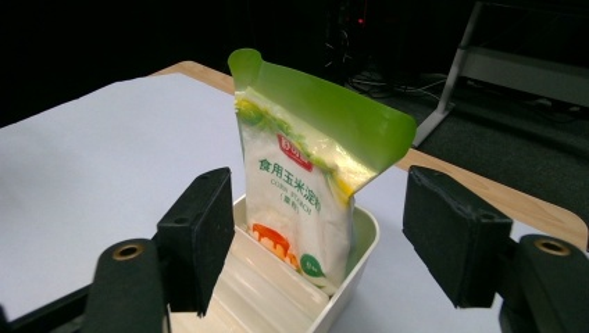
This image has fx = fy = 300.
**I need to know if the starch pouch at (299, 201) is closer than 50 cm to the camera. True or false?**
true

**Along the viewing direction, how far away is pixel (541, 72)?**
132.6 cm

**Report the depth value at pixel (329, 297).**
23.3 cm

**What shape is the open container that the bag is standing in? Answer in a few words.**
Rectangular with rounded corners

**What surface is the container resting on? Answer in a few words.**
A white-topped table with a wooden edge

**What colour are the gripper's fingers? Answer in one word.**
Black

